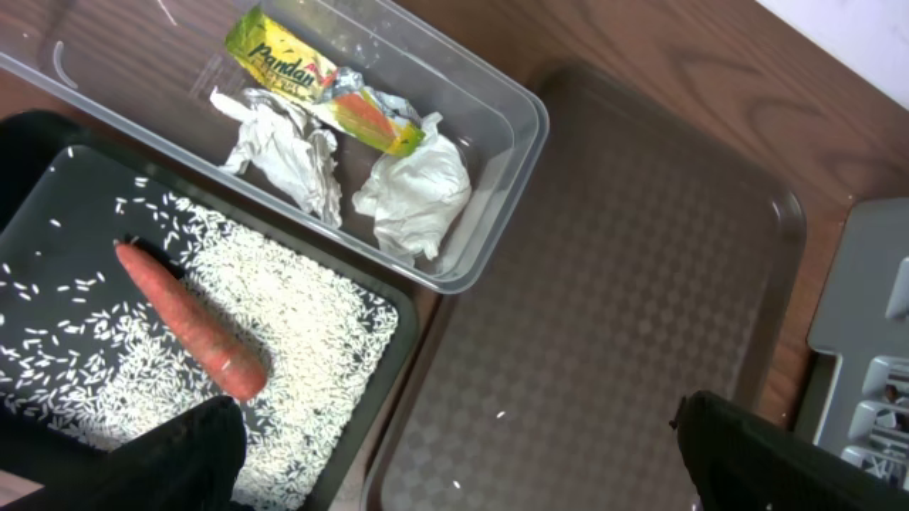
What is the distance that the fingertips are from the white paper seen at (286, 142)? [centimeters] No need to be exact. Format: JSON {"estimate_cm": 25}
What is the distance that the fingertips are from the black tray seen at (43, 456)? [centimeters] No need to be exact. Format: JSON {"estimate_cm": 32}
What is the distance that the fingertips are from the carrot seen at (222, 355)? [centimeters] No need to be exact. Format: JSON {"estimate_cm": 25}
